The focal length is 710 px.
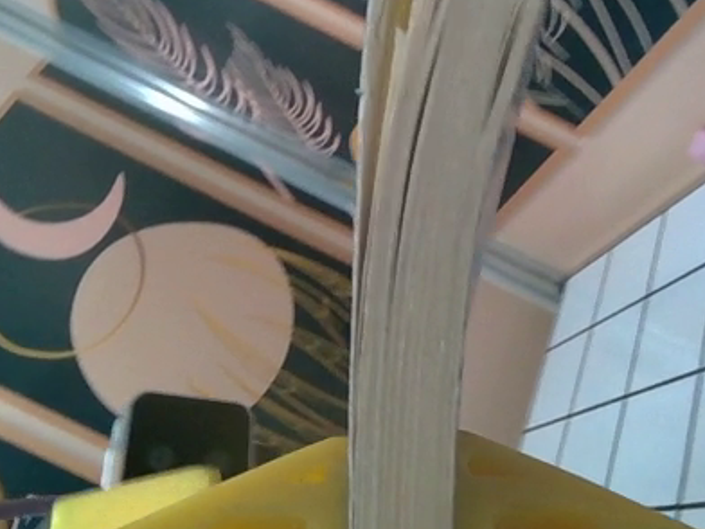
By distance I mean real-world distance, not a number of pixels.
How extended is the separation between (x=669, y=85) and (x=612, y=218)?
0.218m

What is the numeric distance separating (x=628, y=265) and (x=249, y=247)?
1.467ft

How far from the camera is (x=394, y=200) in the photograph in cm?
6.1

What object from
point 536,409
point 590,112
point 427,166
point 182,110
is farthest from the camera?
point 182,110

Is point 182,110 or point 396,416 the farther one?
point 182,110

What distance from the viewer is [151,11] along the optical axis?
808 millimetres

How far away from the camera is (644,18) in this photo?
21.80 inches

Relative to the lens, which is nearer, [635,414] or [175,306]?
[635,414]

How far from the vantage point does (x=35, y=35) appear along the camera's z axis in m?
0.901

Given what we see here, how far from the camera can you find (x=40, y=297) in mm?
810

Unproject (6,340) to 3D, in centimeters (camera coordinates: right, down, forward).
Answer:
(-37.3, 8.1, 78.5)

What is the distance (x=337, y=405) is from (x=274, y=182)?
0.296m

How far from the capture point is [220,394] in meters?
0.821

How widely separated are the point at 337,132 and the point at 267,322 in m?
0.246

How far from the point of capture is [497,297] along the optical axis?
0.939m

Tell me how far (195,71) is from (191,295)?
0.277 metres

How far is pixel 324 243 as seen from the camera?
36.03 inches

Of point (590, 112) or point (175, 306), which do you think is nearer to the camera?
point (590, 112)

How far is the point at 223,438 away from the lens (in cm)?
24.4

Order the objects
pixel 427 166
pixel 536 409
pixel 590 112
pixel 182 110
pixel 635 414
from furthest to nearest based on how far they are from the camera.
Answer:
pixel 182 110 → pixel 536 409 → pixel 590 112 → pixel 635 414 → pixel 427 166

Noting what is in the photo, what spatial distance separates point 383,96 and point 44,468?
78.8cm

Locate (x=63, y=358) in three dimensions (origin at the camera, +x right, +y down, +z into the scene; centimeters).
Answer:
(-31.3, 10.1, 79.1)

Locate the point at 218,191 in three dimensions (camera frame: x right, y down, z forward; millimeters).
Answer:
(-170, -94, 908)
